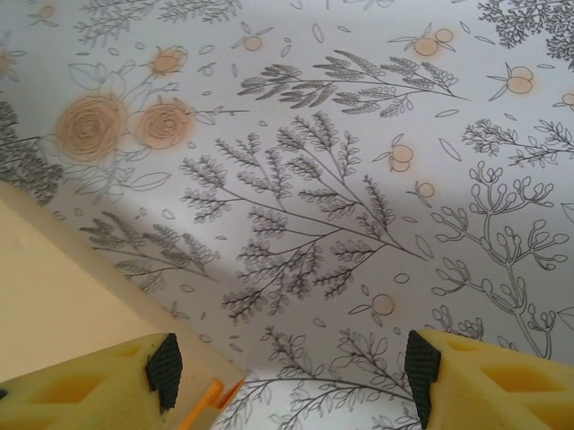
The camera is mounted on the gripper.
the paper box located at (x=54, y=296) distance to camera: 14.0 cm
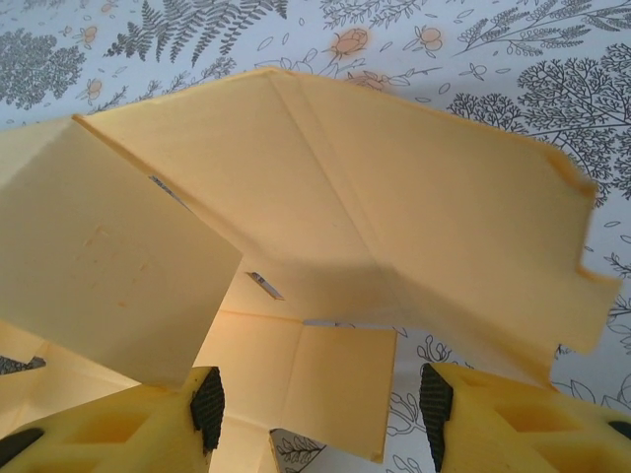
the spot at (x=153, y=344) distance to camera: 7.6 cm
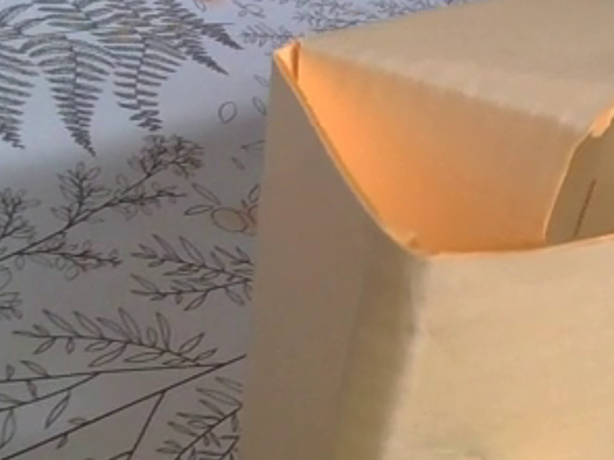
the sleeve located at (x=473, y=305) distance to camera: 6.8 cm
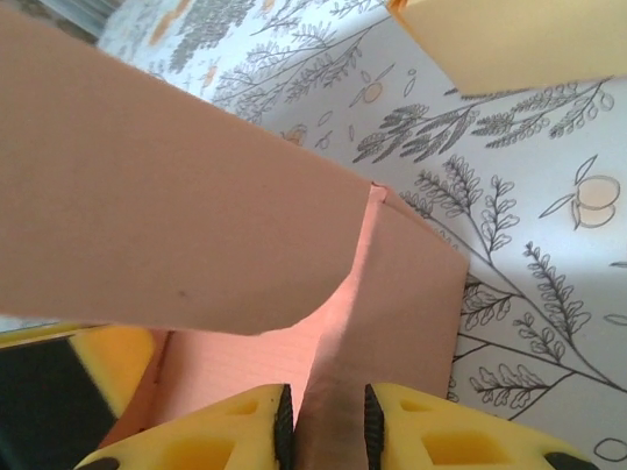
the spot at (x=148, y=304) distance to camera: 7.3 cm
